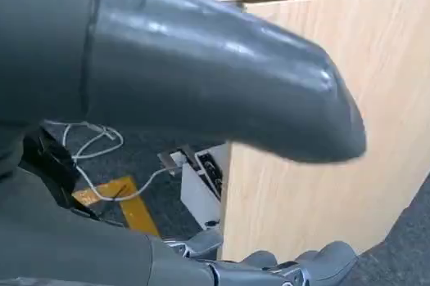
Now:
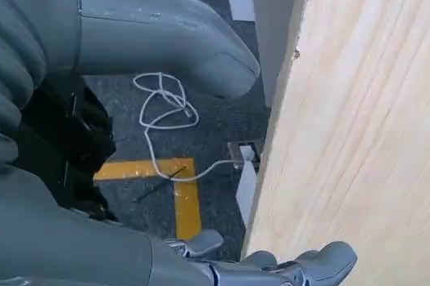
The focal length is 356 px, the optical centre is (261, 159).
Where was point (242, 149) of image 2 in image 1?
[173, 156]
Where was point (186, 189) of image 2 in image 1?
[132, 205]
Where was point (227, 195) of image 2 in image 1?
[172, 200]
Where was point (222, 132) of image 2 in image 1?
[149, 146]
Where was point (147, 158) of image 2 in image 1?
[88, 187]
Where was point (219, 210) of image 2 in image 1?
[170, 214]
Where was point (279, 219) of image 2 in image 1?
[245, 183]
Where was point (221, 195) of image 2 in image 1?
[167, 201]
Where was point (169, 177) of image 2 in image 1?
[113, 198]
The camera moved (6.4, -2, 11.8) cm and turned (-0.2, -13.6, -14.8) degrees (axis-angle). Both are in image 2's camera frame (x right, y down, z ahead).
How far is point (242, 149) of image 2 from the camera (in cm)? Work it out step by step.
Match in image 1: (173, 156)
Lens distortion: small
With the camera's turn undone = (173, 156) rotated by (0.2, 13.6, 14.8) degrees = (262, 144)
Disparity in x = 262 - 242 = 20 px
Pixels from centre = 262 - 261 = 1 px
Depth = (focal length × move right - pixels from centre × move ahead) / disparity = (356 × 6.4 - 1 × 11.8) / 20 = (2278.4 - 11.8) / 20 = 2266.6 / 20 = 113.3 cm
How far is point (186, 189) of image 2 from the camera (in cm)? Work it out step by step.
Match in image 1: (132, 205)
Lens distortion: small
With the camera's turn undone = (132, 205) rotated by (0.2, 13.6, 14.8) degrees = (214, 179)
Disparity in x = 214 - 186 = 28 px
Pixels from centre = 214 - 261 = -47 px
Depth = (focal length × move right - pixels from centre × move ahead) / disparity = (356 × 6.4 - (-47) × 11.8) / 28 = (2278.4 - (-554.6)) / 28 = 2833 / 28 = 101.2 cm
